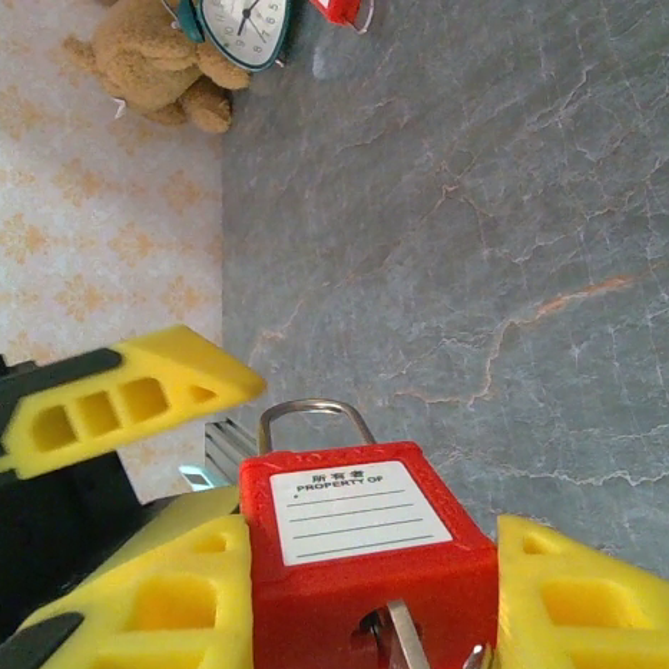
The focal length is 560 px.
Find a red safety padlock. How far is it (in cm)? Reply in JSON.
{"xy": [358, 529], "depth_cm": 8.8}
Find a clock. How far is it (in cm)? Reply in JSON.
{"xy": [248, 29], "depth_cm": 48.5}
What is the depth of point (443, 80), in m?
0.332
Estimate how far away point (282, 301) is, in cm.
54.9
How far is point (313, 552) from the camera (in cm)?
8.0
